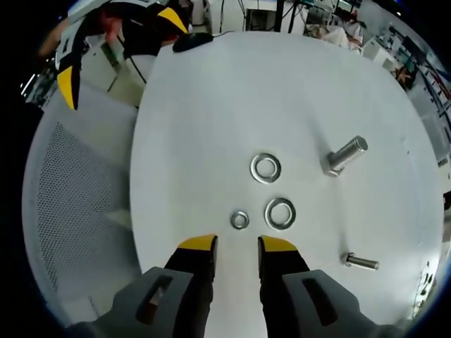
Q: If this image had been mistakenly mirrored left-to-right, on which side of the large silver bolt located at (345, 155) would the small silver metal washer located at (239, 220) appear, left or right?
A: right
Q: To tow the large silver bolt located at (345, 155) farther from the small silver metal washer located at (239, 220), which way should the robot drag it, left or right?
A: right
